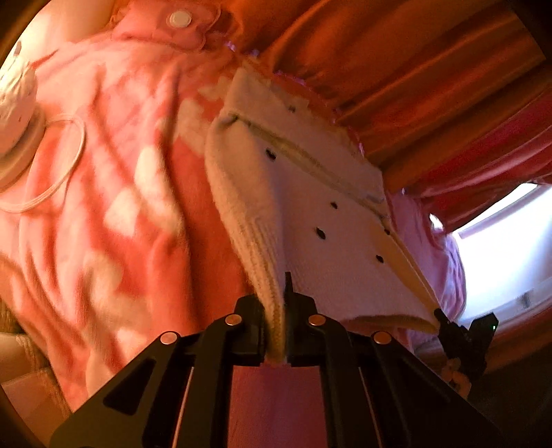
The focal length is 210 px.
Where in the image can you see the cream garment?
[331,220]

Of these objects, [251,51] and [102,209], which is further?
[251,51]

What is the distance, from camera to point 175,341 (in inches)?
2.48

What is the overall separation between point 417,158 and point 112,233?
75.4 centimetres

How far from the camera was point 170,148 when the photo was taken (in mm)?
225

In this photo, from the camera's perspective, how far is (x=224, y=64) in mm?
384

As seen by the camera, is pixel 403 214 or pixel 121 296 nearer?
pixel 121 296

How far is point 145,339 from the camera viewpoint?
13.9cm

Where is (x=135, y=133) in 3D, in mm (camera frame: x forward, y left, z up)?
(204, 174, 115)

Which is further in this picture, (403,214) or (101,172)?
(403,214)

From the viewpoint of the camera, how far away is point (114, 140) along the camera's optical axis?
18.5 cm

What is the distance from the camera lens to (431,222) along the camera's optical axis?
0.91 meters

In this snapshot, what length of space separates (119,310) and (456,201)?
1.24m

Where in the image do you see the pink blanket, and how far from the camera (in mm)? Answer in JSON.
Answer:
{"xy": [103, 192], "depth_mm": 162}

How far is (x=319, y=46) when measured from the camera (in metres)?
0.38

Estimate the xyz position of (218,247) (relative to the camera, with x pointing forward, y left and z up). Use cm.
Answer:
(21.1, 5.8, -2.3)

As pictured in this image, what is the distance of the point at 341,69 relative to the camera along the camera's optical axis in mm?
435

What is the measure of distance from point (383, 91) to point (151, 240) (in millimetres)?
626

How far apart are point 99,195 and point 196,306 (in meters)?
0.15
